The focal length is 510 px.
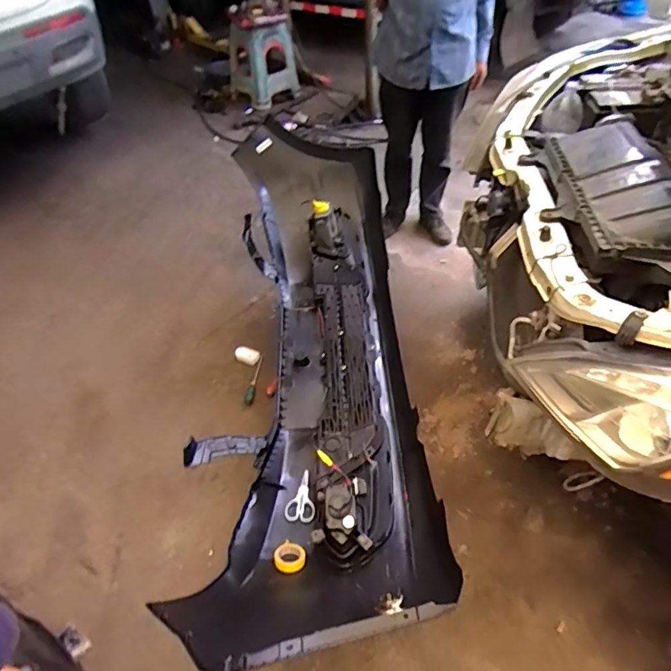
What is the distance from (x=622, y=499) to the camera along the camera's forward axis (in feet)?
5.228

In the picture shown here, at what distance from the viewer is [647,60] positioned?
5.237ft

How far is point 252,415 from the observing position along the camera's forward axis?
203.0 cm

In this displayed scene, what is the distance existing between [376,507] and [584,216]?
0.814m

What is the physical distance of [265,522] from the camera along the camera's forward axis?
1262 mm

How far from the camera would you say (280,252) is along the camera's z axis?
6.823 ft

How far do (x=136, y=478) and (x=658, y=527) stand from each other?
171.0 centimetres

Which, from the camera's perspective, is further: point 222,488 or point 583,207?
point 222,488

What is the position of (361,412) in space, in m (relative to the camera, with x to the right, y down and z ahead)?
(0.077, 0.232, 1.515)

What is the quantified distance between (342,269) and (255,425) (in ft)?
2.346

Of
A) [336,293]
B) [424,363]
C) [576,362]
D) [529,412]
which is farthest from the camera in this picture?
[424,363]

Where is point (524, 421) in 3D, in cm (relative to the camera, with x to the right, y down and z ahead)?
(45.2, 20.7, 122.4)

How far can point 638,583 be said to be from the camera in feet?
4.700

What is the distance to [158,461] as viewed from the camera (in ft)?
6.170

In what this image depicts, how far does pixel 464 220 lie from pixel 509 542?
1.069m

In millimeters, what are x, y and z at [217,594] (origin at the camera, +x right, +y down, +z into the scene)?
(-241, 527, 1022)

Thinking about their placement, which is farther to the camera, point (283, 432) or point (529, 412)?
point (283, 432)

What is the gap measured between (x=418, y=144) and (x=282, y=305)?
119.9cm

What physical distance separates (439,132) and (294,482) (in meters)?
1.825

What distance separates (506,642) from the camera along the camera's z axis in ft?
4.528

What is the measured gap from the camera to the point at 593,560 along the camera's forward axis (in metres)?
1.498

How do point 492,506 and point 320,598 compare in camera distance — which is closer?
point 320,598

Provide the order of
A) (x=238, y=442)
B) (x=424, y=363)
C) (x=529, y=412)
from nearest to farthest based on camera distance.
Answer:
(x=529, y=412)
(x=238, y=442)
(x=424, y=363)
